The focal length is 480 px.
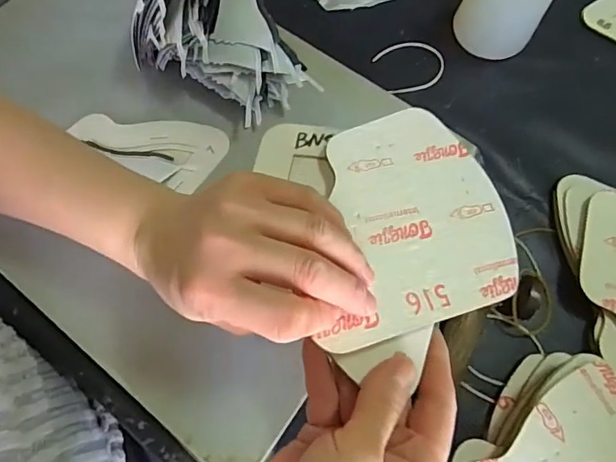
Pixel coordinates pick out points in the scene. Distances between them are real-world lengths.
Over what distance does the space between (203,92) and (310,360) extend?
22.9cm

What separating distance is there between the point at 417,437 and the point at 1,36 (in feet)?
1.467

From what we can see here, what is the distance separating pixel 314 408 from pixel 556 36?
37.6 centimetres

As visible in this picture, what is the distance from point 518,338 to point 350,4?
0.311m

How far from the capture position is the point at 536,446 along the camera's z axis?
0.974 feet

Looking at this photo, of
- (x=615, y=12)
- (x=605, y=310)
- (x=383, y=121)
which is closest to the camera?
(x=383, y=121)

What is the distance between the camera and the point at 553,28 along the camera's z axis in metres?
0.422

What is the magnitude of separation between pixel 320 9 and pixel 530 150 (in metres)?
0.222

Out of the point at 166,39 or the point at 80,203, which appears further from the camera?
the point at 166,39

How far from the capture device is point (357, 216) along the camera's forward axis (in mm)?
274

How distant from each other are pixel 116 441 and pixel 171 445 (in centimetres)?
10.2

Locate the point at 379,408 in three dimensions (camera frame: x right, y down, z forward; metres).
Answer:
(0.032, 0.081, 0.237)

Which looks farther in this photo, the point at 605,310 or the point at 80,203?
the point at 605,310

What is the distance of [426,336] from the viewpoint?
266 millimetres

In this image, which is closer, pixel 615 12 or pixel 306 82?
pixel 306 82

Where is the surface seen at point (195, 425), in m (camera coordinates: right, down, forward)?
(-0.070, 0.118, 0.310)

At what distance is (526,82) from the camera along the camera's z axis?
16.09 inches

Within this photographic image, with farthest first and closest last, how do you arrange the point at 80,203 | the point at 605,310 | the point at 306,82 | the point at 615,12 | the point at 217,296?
the point at 615,12, the point at 306,82, the point at 605,310, the point at 80,203, the point at 217,296

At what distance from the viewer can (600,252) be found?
351 millimetres

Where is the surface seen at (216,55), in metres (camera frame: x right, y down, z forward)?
(-0.068, -0.131, 0.343)

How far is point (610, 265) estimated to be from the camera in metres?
0.348

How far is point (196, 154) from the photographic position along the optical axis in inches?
14.12

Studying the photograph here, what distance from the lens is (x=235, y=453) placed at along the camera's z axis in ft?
1.011
